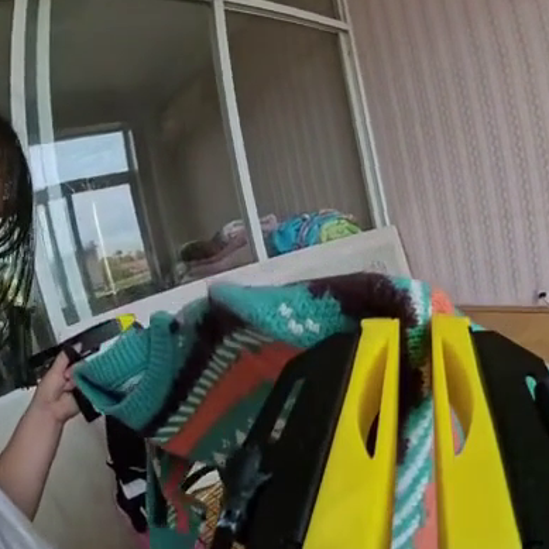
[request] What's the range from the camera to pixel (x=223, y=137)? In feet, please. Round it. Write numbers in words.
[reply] seven feet
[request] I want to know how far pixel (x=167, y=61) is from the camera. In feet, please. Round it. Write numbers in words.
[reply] six feet
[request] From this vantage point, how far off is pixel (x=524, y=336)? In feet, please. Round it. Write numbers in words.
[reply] five feet
